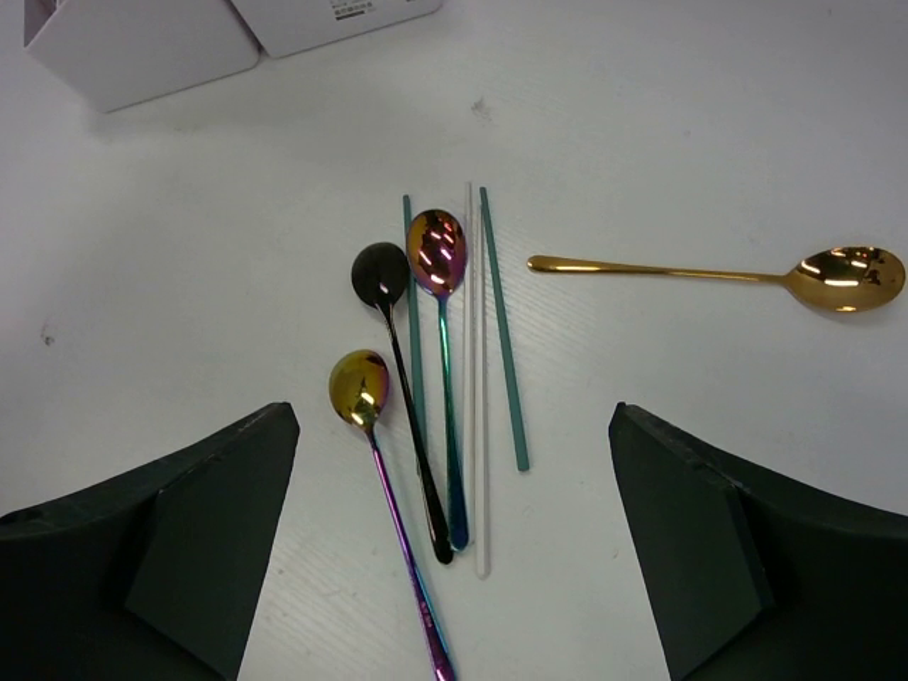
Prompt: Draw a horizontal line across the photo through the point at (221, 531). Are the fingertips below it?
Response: No.

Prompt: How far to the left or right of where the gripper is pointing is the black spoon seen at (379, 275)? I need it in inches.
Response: It comes to 1.8 inches left.

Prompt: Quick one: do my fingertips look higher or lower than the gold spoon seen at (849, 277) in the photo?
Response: In the photo, the fingertips appear lower than the gold spoon seen at (849, 277).

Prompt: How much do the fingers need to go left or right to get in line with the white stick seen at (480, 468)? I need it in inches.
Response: Approximately 0.7 inches right.

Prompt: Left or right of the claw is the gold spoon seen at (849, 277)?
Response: Right, no doubt.

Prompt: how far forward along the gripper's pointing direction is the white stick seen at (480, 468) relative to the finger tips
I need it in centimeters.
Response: 7.7 centimeters more.

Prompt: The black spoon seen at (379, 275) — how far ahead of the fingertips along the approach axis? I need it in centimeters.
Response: 18.3 centimeters more.

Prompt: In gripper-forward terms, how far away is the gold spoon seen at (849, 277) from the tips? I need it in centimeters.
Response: The gold spoon seen at (849, 277) is 14.6 centimeters ahead.

